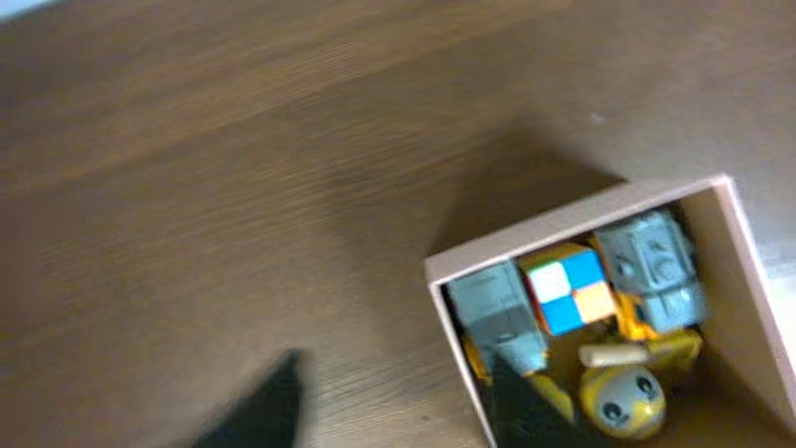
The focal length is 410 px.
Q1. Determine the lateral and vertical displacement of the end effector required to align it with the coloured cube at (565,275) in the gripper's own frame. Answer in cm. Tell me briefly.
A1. It's 11.9 centimetres right and 8.8 centimetres down.

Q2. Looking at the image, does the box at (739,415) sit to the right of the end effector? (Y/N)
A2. Y.

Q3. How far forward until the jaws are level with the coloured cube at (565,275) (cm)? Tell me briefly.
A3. About 17.4 centimetres along the axis.

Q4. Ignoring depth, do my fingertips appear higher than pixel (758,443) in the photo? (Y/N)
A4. Y.

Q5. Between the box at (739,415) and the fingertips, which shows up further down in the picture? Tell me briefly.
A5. In the picture, the box at (739,415) appears further down.

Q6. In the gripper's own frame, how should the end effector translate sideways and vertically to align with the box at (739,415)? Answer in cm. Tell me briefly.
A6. You'd move 24.2 centimetres right and 17.4 centimetres down.

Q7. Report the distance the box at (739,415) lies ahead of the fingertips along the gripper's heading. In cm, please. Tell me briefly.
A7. About 12.6 centimetres.

